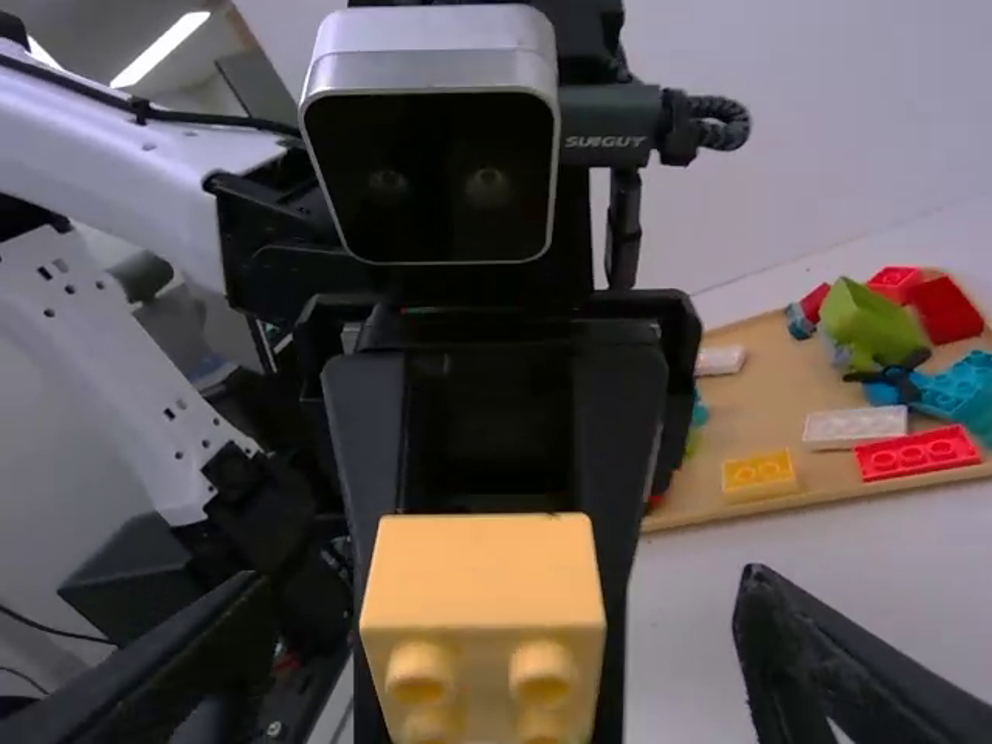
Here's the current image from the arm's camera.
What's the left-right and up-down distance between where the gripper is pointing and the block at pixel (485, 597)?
Jog 0.2 centimetres left and 1.1 centimetres up.

